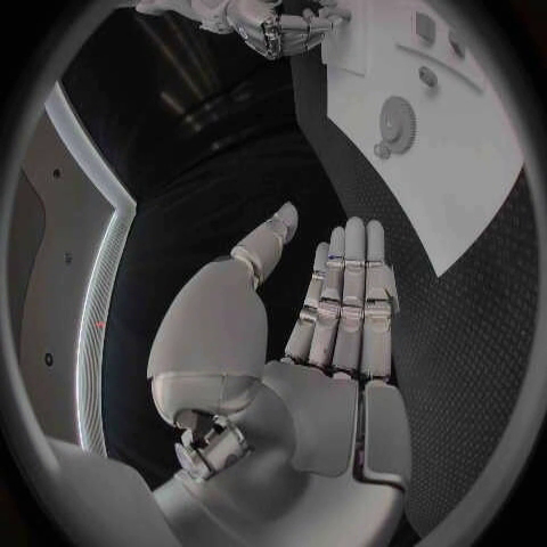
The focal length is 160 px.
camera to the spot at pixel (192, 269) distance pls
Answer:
roughly 79.1 cm
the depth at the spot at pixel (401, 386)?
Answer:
roughly 22.6 cm
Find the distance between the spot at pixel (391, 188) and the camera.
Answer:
roughly 19.2 cm
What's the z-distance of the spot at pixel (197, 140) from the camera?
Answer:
roughly 97.2 cm
